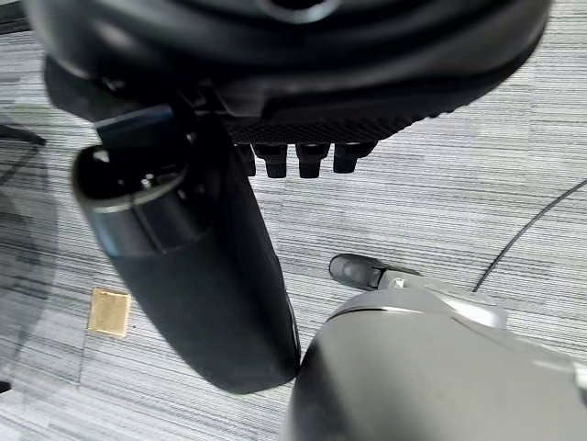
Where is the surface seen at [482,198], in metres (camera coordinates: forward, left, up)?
(0.580, -0.394, 0.062)

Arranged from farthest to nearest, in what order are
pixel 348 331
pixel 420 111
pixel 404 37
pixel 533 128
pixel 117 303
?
pixel 117 303 > pixel 533 128 > pixel 348 331 > pixel 420 111 > pixel 404 37

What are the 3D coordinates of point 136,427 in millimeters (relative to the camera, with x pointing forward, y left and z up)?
(697, 392, -498)

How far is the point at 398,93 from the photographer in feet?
0.198

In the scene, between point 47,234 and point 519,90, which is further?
point 47,234

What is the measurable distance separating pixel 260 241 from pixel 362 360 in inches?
1.96

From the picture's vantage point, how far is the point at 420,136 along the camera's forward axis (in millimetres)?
612

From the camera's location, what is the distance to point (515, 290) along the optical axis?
0.557 m

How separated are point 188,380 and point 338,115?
77.3 centimetres

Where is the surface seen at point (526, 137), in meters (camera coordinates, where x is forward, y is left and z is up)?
(0.569, -0.478, 0.186)

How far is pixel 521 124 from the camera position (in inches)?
22.52

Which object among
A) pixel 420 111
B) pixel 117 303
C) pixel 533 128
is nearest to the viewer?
pixel 420 111

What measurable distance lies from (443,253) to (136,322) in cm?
75.6

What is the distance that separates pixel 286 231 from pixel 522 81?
0.585 metres

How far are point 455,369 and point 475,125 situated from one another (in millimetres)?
679

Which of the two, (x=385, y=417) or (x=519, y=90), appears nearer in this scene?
(x=385, y=417)

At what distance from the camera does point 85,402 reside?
2.399 feet

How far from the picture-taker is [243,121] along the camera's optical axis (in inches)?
2.74

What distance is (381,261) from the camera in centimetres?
61.1

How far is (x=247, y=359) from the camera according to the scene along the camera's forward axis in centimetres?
8.0

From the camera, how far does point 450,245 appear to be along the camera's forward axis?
58.7 centimetres

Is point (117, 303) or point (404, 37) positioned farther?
point (117, 303)

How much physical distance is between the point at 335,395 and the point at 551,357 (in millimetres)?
62
